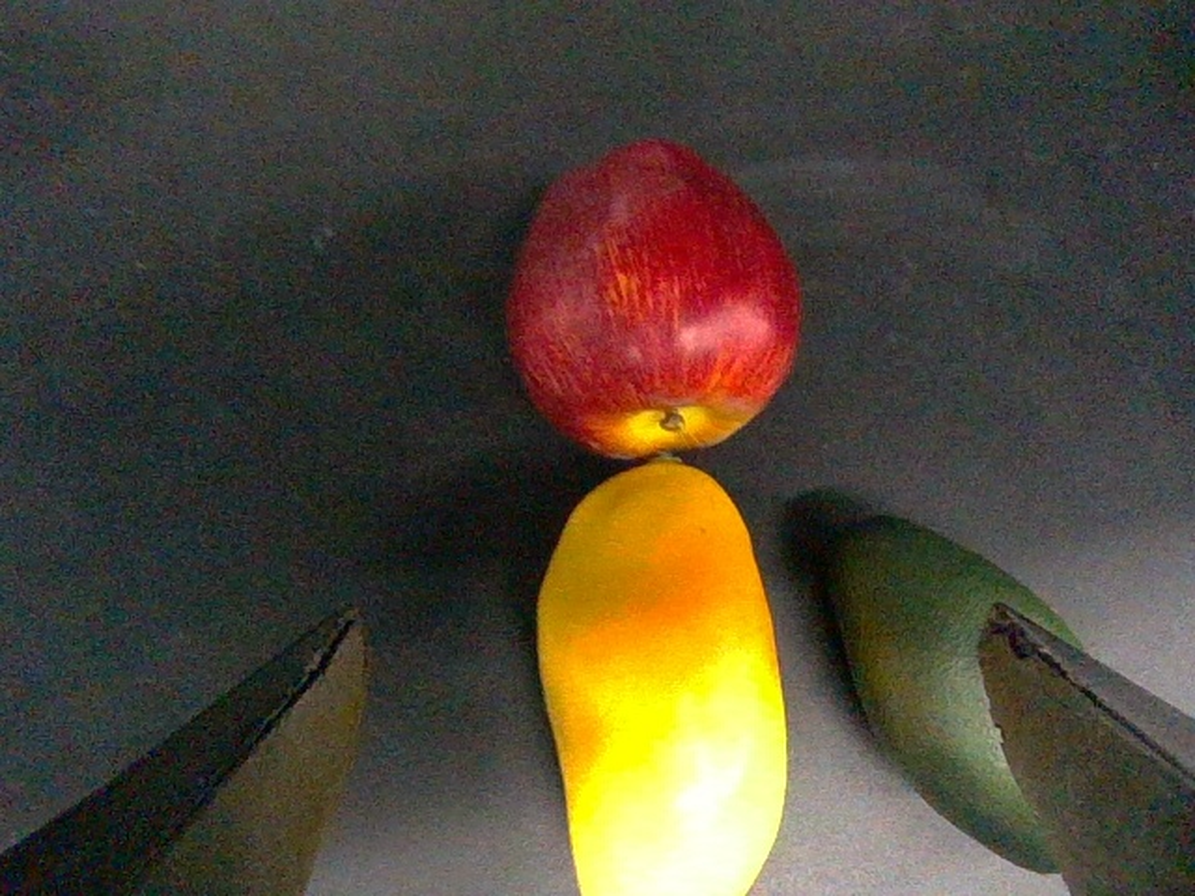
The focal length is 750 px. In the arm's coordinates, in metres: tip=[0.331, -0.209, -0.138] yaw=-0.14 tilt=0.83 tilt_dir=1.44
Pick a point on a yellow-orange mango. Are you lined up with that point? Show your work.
Yellow-orange mango: pixel (663, 693)
Spot straight below the gripper: (632, 650)
Gap right in the image ≈ 0.007 m
Gap up in the image ≈ -0.009 m
Image right, in the arm's axes = (cos(yaw), sin(yaw)) = (cos(-0.14), sin(-0.14)) = (0.990, -0.140)
Image up, in the arm's axes = (-sin(yaw), cos(yaw)) = (0.140, 0.990)
Move = gap right * image right + gap up * image up = 0.007 * (0.990, -0.140) + (-0.009) * (0.140, 0.990) = (0.006, -0.010) m
Goal = tip + move = (0.331, -0.209) + (0.006, -0.010) = (0.337, -0.219) m
Distance to move = sqrt(0.006^2 + (-0.010)^2) = 0.012 m
Lined up (within 0.02 m)? 0.012 < 0.02, so yes
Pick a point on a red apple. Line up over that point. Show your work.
Red apple: pixel (652, 299)
Spot straight below the gripper: (632, 650)
Gap right in the image ≈ 0.003 m
Gap up in the image ≈ 0.076 m
Image right, in the arm's axes = (cos(yaw), sin(yaw)) = (cos(-0.14), sin(-0.14)) = (0.990, -0.140)
Image up, in the arm's axes = (-sin(yaw), cos(yaw)) = (0.140, 0.990)
Move = gap right * image right + gap up * image up = 0.003 * (0.990, -0.140) + 0.076 * (0.140, 0.990) = (0.014, 0.075) m
Goal = tip + move = (0.331, -0.209) + (0.014, 0.075) = (0.345, -0.134) m
Distance to move = sqrt(0.014^2 + 0.075^2) = 0.076 m
Lined up already (within 0.02 m)? 0.076 >= 0.02, so no
